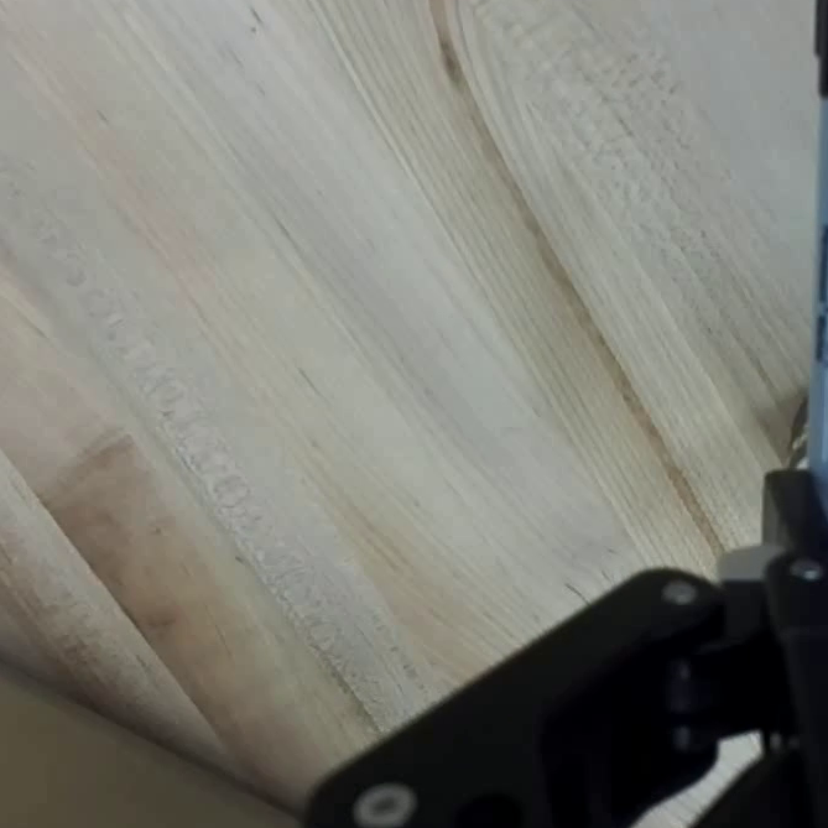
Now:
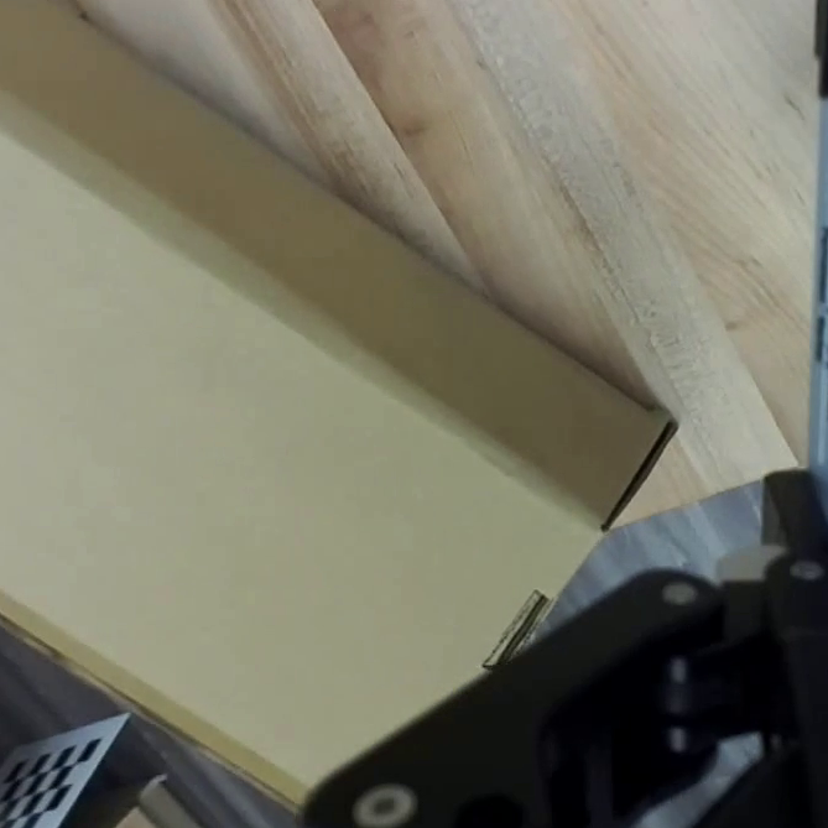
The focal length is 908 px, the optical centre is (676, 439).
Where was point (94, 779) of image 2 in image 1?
out of view
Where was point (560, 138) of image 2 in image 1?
[330, 626]
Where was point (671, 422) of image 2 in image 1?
out of view
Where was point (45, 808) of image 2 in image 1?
out of view
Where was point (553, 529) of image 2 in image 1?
out of view
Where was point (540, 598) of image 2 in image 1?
out of view
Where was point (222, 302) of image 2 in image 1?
out of view
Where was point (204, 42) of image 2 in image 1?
out of view
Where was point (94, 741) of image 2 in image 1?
out of view
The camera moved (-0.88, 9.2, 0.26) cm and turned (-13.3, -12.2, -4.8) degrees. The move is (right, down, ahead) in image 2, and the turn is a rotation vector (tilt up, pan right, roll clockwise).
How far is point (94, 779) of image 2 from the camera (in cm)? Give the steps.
Same point in image 1: out of view, so can't triangulate
Estimated depth ≈ 281.1 cm
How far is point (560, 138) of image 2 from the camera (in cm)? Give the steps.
Same point in image 1: (330, 626)
Lens distortion: small
Corrected for the turn = (330, 626) rotated by (13.3, 12.2, 4.8) degrees = (537, 388)
Disparity in y = 388 − 138 = 250 px
Pixels from centre = 388 − 439 = -51 px
Depth = (focal length × move down − pixels from centre × move ahead) / disparity = (908 × 9.2 − (-51) × 0.26) / 250 = (8353.6 − (-13.26)) / 250 = 8366.86 / 250 = 33.5 cm
